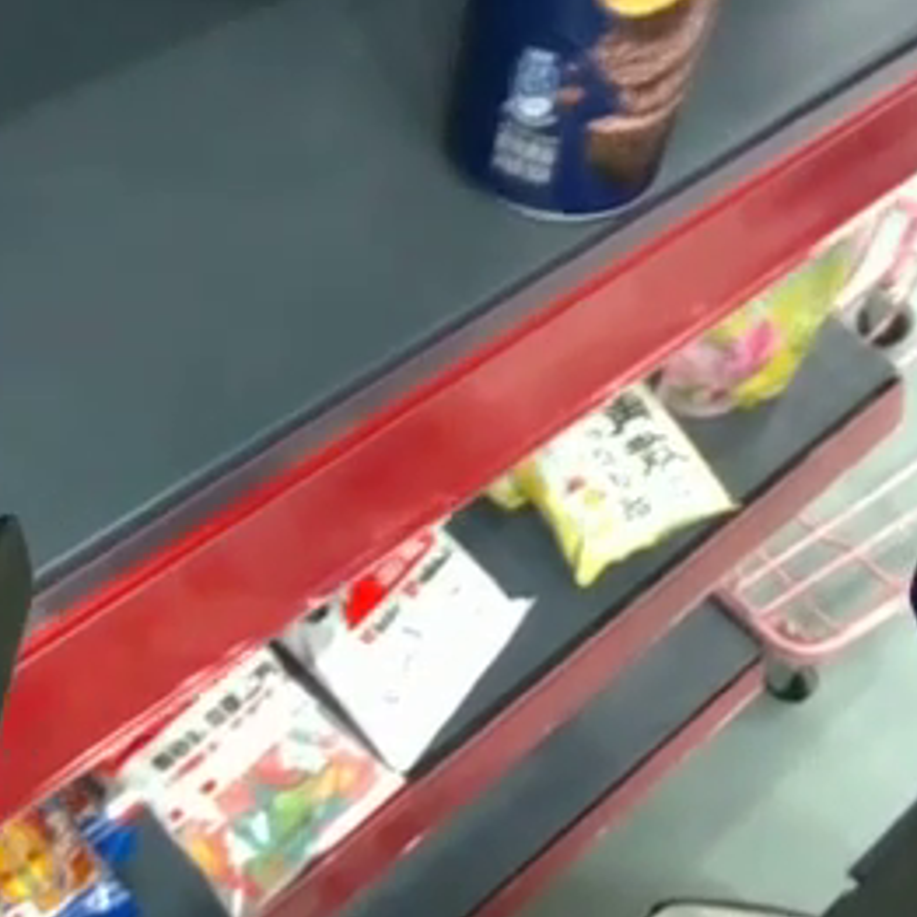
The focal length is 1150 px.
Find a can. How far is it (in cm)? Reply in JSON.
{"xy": [586, 33], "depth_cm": 27.4}
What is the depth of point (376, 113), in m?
0.340
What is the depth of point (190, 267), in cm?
30.5
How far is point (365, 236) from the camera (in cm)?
31.5
